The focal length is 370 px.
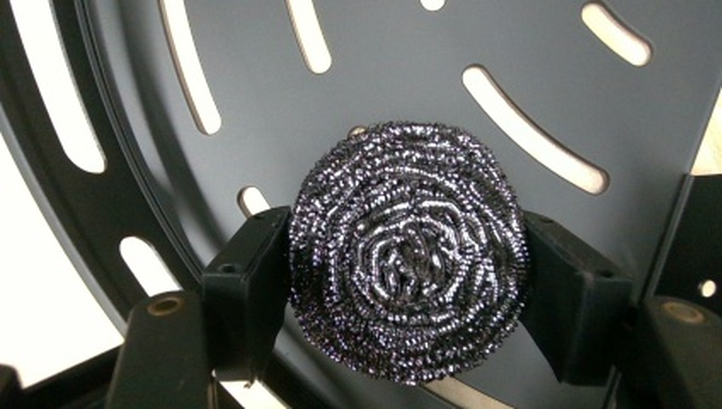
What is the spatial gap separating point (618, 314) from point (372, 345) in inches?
1.72

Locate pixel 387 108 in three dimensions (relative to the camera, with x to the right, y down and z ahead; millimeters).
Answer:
(9, -30, 116)

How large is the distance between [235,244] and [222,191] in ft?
0.16

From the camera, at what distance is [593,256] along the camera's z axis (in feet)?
0.23

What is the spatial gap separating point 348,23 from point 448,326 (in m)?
0.09

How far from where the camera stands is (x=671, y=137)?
0.11 m

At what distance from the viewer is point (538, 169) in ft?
0.38

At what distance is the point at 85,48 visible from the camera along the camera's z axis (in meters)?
0.12

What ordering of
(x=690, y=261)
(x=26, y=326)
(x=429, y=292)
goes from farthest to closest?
1. (x=26, y=326)
2. (x=690, y=261)
3. (x=429, y=292)

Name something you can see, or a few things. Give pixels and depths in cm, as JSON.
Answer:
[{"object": "round steel-wool scourer", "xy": [406, 259], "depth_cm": 6.8}, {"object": "tray floor", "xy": [409, 70], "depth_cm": 11.5}]

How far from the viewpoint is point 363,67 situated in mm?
116

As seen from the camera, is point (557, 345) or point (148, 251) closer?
point (557, 345)

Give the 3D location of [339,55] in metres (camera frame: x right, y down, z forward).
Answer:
(-0.006, -0.047, 0.116)

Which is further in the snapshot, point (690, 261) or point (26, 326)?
point (26, 326)

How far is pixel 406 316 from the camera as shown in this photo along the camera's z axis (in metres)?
0.07

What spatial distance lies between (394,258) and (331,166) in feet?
0.07

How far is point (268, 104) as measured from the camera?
0.12m

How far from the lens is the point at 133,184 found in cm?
11.7
